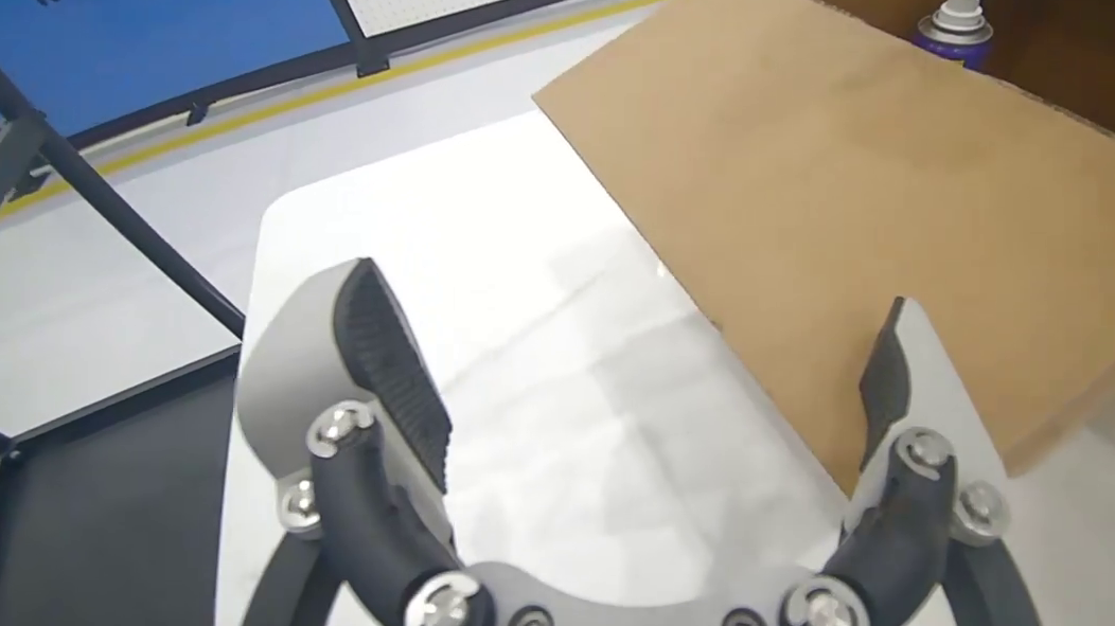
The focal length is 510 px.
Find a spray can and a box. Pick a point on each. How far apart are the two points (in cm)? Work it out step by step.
Spray can: at (955, 30), depth ~ 29.5 cm
Box: at (809, 170), depth ~ 16.9 cm
Difference in the image plane ~ 17.4 cm
Depth difference = 29.5 - 16.9 = 12.6 cm
Total distance = sqrt(difference in the image plane**2 + depth difference**2) = sqrt(17.4**2 + 12.6**2) = 21.5 cm
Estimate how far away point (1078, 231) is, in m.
0.133
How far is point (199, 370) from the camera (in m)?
0.612
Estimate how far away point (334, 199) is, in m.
0.429
